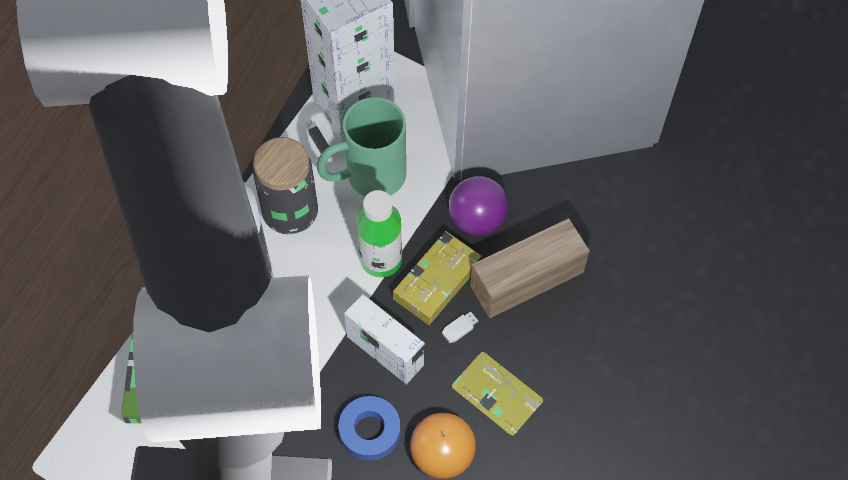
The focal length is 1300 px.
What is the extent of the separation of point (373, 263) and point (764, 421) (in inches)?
17.79

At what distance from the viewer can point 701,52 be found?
1.59m

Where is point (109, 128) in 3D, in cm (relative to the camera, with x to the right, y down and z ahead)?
(-17.1, -6.1, 70.6)

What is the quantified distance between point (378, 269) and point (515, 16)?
344 mm

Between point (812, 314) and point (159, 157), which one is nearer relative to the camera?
point (159, 157)

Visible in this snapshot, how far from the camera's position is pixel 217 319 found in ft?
2.38

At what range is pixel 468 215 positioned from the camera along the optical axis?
4.693 feet

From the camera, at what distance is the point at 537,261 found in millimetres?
1404

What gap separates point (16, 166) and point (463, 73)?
129.9cm

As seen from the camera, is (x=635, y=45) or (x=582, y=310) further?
(x=582, y=310)

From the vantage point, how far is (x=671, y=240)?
4.852 feet

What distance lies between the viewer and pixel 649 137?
4.961 ft

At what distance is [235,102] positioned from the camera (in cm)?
241.6

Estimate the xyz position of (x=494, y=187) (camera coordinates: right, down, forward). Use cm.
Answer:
(7.8, -5.8, 143.9)

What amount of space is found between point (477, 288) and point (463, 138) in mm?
165

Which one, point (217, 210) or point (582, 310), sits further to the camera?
point (582, 310)

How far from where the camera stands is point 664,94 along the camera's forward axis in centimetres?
143.0
